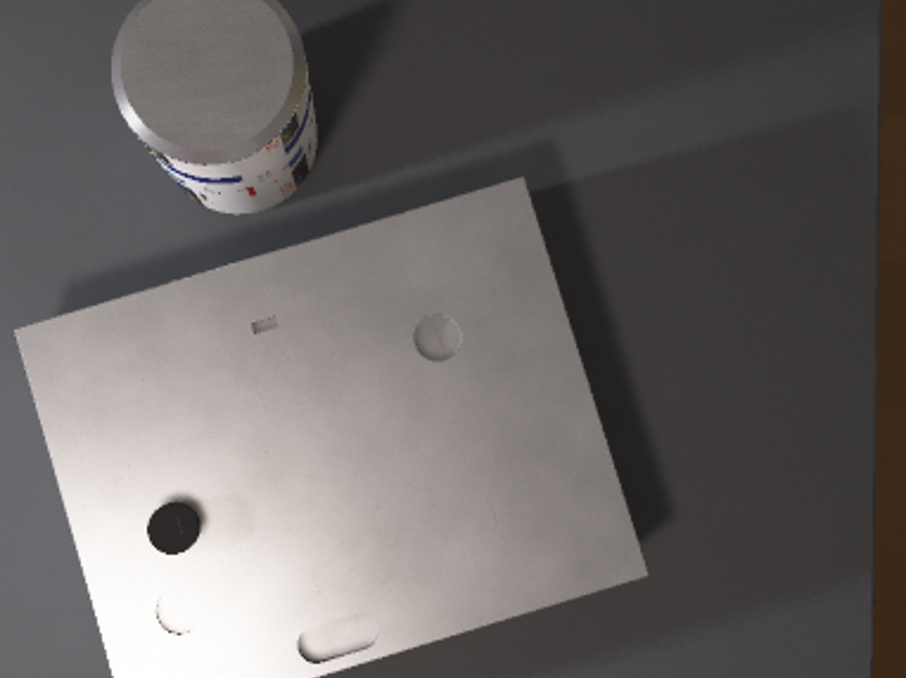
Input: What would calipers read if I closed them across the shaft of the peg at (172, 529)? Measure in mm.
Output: 19
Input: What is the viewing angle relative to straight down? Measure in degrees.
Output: 5
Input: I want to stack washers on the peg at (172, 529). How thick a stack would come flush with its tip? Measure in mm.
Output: 8
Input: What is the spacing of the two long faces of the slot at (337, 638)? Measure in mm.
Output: 14
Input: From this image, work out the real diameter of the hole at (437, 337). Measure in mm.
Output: 18
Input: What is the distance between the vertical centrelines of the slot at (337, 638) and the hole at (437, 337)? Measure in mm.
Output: 120
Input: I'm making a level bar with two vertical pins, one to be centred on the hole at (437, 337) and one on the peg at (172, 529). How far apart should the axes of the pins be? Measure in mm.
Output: 123
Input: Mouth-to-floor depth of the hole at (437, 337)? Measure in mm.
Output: 4
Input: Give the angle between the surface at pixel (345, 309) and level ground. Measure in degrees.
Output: 0
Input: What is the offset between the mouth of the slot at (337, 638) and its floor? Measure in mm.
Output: 6
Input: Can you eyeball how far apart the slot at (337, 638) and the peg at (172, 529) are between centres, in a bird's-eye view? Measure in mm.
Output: 74
